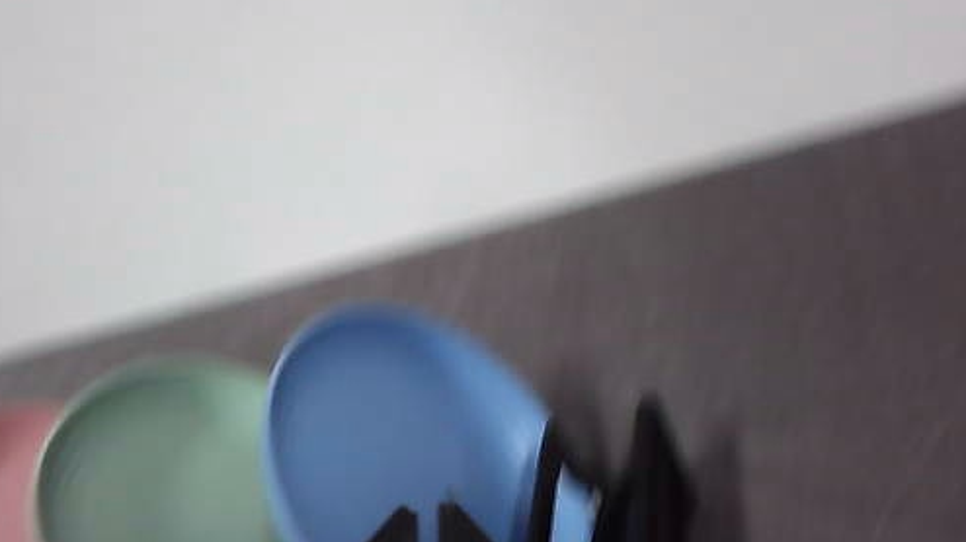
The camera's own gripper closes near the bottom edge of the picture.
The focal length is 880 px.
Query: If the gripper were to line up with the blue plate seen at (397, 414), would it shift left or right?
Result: left
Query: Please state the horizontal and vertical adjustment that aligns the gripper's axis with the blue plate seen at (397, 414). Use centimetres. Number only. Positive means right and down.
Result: -1.4, 13.7
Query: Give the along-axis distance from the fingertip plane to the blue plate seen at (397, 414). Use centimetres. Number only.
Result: 30.4
